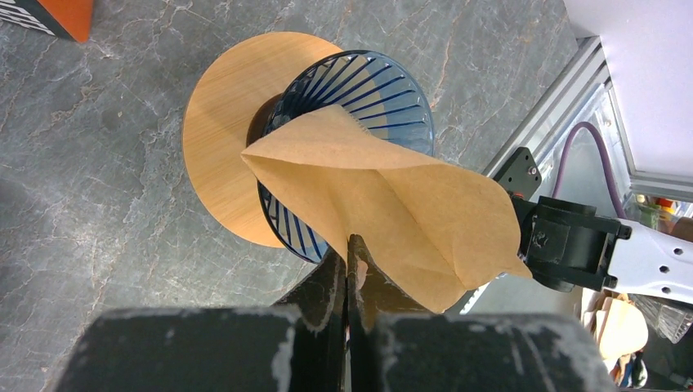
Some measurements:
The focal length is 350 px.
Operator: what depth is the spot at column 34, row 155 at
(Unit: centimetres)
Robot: 22.4 centimetres
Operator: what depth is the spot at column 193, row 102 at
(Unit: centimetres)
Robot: 16.8 centimetres
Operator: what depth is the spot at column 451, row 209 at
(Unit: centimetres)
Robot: 15.8 centimetres
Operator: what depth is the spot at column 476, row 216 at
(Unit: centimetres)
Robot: 15.2 centimetres
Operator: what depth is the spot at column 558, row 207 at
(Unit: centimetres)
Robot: 34.8 centimetres
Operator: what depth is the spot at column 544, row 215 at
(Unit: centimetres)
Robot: 34.8 centimetres
